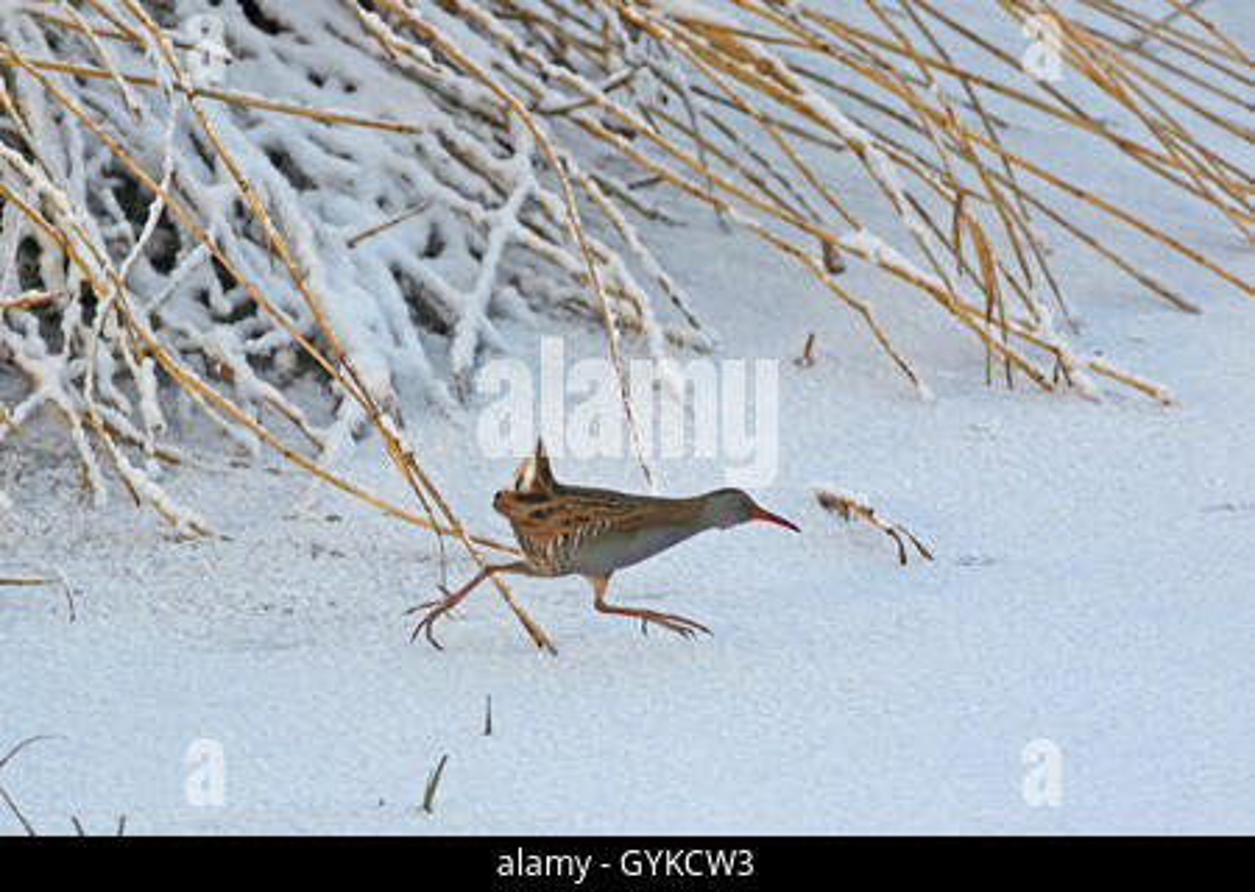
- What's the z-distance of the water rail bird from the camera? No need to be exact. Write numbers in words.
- Six feet.
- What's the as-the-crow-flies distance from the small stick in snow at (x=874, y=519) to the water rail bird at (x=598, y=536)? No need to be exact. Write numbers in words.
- One foot.
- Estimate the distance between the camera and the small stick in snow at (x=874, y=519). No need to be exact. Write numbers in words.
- Seven feet.
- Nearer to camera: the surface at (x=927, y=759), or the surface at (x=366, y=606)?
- The surface at (x=927, y=759).
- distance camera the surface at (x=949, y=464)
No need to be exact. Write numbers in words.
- Eight feet.
